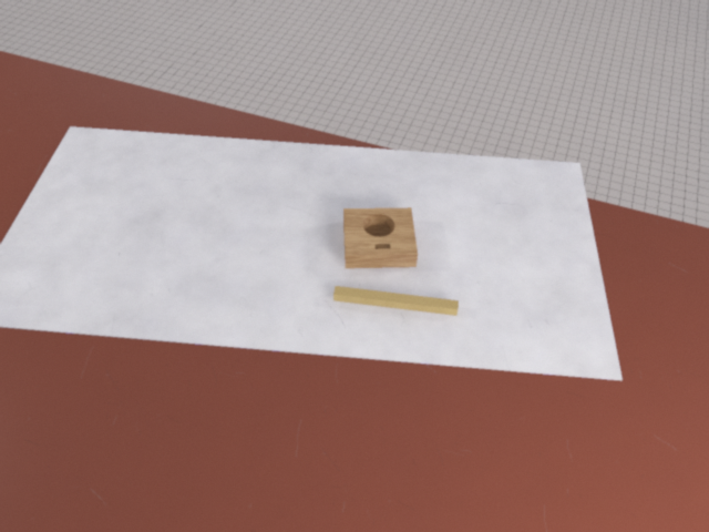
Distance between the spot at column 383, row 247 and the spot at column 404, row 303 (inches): 3
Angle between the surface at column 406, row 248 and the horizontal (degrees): 3
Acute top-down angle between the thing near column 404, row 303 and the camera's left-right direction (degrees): 8
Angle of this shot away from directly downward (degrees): 41
